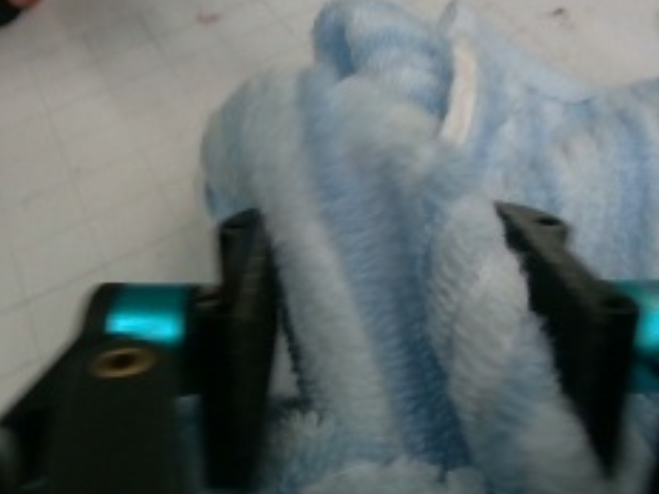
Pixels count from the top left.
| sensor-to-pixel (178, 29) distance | 25.7 cm |
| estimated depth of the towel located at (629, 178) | 13.2 cm |
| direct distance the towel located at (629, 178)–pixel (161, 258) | 12.8 cm |
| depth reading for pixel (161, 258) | 18.6 cm |
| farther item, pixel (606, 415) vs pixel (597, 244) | Pixel (597, 244) |
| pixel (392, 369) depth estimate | 9.6 cm |
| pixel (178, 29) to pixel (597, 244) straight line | 19.7 cm |
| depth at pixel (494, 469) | 8.4 cm |
